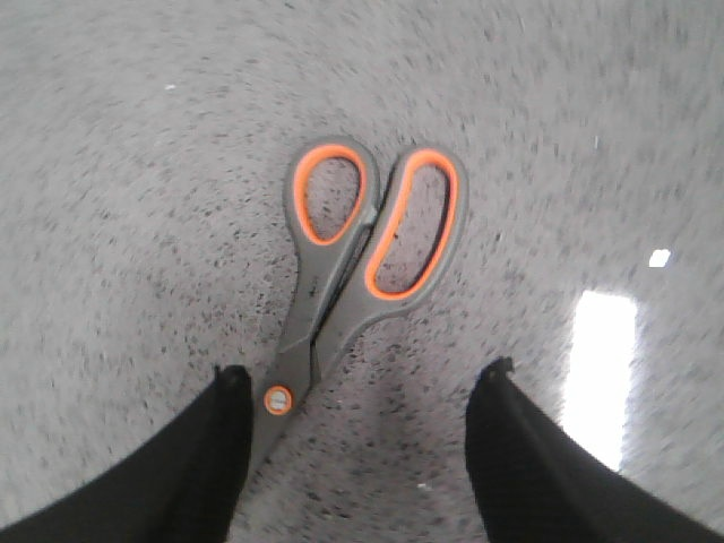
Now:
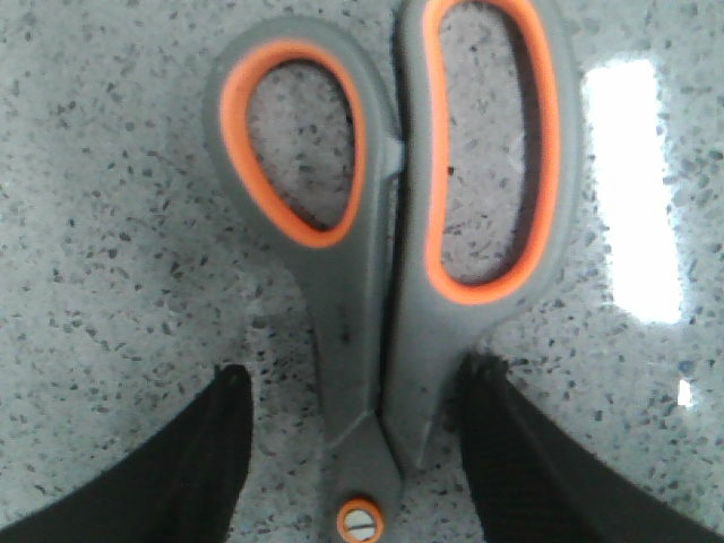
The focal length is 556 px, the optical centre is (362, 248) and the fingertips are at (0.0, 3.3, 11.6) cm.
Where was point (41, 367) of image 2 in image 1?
[135, 260]
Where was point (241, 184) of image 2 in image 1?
[292, 201]
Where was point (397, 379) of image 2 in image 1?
[329, 325]
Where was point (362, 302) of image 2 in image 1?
[327, 278]
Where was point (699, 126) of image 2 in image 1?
[518, 259]
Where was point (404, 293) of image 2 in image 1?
[349, 282]
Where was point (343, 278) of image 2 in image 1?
[322, 263]
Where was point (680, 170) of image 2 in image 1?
[503, 276]
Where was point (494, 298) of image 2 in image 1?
[392, 299]
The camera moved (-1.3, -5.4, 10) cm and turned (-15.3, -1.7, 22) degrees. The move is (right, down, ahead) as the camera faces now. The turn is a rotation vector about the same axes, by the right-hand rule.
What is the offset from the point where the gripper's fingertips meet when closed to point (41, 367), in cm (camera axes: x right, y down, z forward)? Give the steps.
In image 1: (135, 260)
Lens distortion: small
Corrected for the turn = (135, 260) rotated by (15.3, 1.7, -22) degrees = (144, 196)
Parallax in y = 196 - 367 = -171 px
Pixels from centre = 196 - 248 = -52 px
Depth = (focal length × move down - pixels from centre × move ahead) / parallax = (556 × (-5.4) - (-52) × 10) / (-171) = (-3002.4 - (-520)) / (-171) = -2482.4 / (-171) = 14.5 cm
Right of the camera = (x - centre x) × depth / focal length = (41 - 362) × 14.5 / 556 = -8.4 cm
Down from the camera = (y - centre y) × depth / focal length = (367 - 248) × 14.5 / 556 = 3.1 cm
Offset = (right, down, depth) - fingertips = (-8.4, 3.1, 14.5) - (0.0, 3.3, 11.6) = (-8.4, -0.2, 2.9) cm
Between the fingers? no
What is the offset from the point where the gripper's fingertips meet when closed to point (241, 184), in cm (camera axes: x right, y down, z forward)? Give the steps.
In image 1: (292, 201)
Lens distortion: small
Corrected for the turn = (292, 201) rotated by (15.3, 1.7, -22) degrees = (263, 77)
Parallax in y = 77 - 184 = -107 px
Pixels from centre = 77 - 248 = -171 px
Depth = (focal length × move down - pixels from centre × move ahead) / parallax = (556 × (-5.4) - (-171) × 10) / (-107) = (-3002.4 - (-1710)) / (-107) = -1292.4 / (-107) = 12.1 cm
Right of the camera = (x - centre x) × depth / focal length = (241 - 362) × 12.1 / 556 = -2.6 cm
Down from the camera = (y - centre y) × depth / focal length = (184 - 248) × 12.1 / 556 = -1.4 cm
Offset = (right, down, depth) - fingertips = (-2.6, -1.4, 12.1) - (0.0, 3.3, 11.6) = (-2.6, -4.7, 0.5) cm
Between the fingers? no
